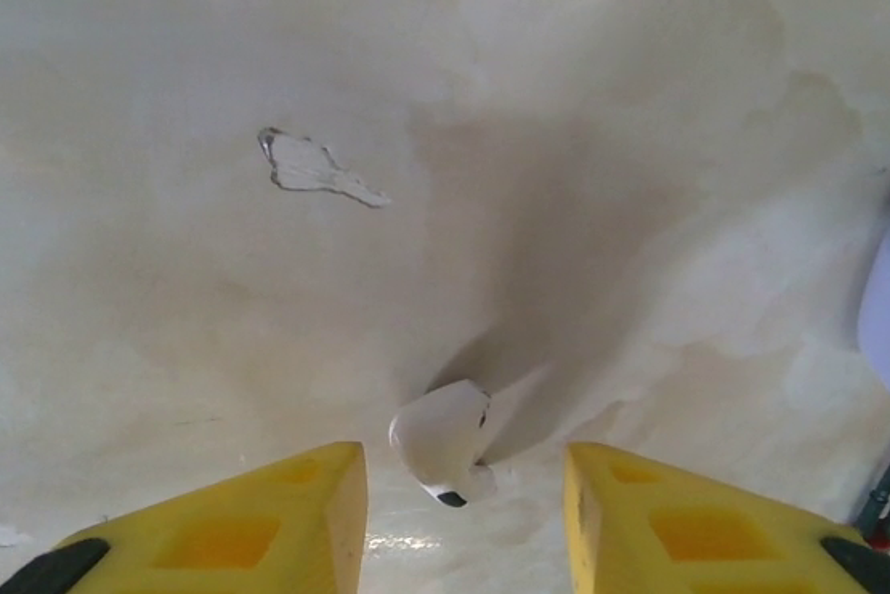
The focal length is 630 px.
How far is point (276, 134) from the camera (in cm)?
7.0
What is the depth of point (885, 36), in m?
0.084
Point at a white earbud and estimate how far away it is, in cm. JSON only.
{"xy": [443, 434], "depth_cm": 9.7}
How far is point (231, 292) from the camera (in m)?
0.081
